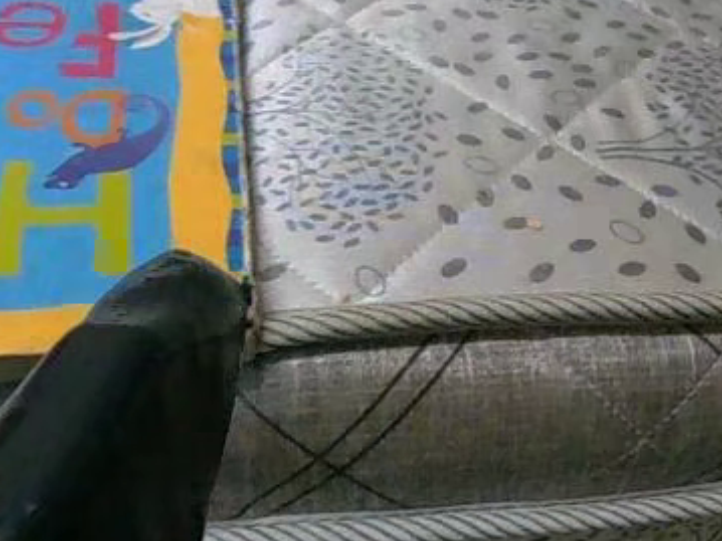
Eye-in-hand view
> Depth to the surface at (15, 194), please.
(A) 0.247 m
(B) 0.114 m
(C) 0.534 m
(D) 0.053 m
A
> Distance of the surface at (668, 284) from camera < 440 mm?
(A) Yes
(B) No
A
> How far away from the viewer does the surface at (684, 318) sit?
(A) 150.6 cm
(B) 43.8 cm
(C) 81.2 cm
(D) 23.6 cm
D
